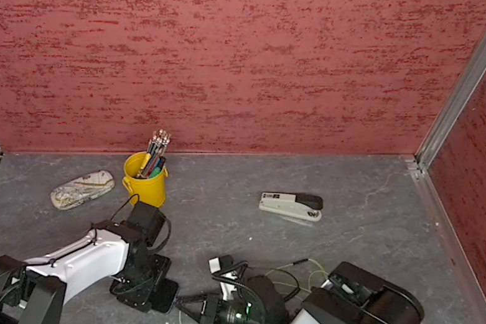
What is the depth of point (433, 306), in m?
0.964
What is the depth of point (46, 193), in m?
1.137
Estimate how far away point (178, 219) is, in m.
1.116
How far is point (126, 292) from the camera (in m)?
0.858
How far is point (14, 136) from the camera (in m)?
1.230
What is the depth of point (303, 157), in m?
1.246
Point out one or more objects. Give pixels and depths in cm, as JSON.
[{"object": "patterned pencil pouch", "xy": [74, 192], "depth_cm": 111.1}, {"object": "pens in cup", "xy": [153, 168], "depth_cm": 105.2}, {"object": "white black stapler", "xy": [299, 206], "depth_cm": 108.6}]
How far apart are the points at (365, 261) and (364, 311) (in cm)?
50.3
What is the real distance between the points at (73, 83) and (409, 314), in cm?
87.3
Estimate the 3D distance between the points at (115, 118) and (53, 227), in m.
0.321
